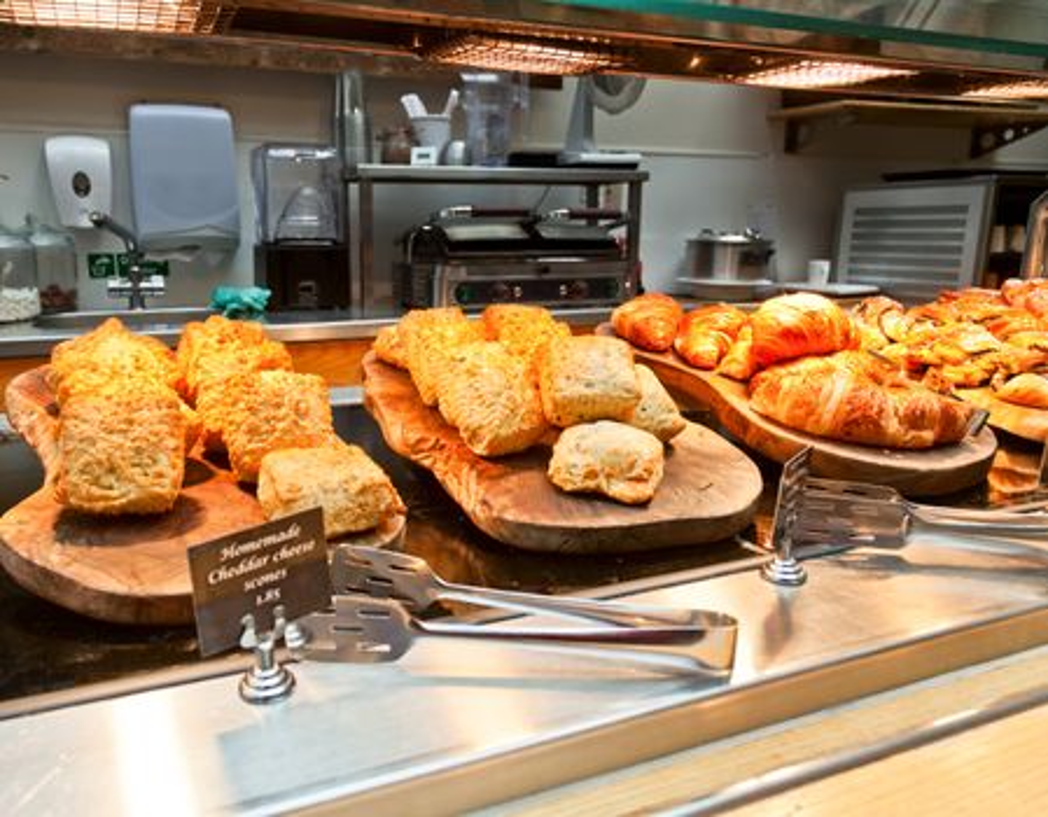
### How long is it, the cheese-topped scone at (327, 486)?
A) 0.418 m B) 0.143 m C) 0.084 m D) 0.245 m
C

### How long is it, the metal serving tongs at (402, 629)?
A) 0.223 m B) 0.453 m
A

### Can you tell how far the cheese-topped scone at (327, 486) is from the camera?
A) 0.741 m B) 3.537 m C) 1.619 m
A

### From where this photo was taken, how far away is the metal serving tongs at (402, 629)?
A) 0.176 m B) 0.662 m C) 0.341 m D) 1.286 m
B

